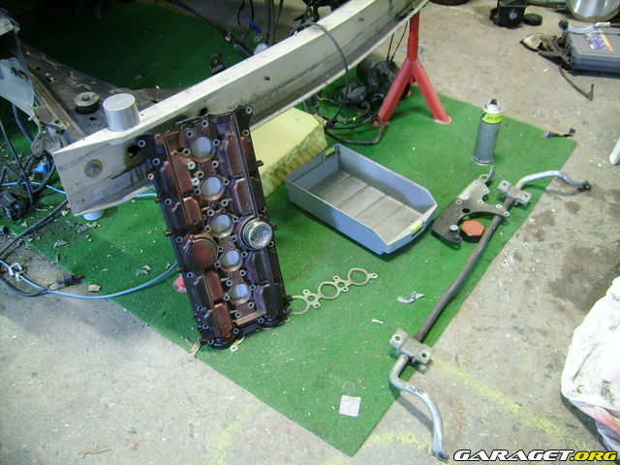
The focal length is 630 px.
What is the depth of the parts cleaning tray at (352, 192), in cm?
183.3
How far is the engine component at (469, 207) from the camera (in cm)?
182.6
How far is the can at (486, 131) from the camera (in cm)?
198.1
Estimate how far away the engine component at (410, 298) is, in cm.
159.6
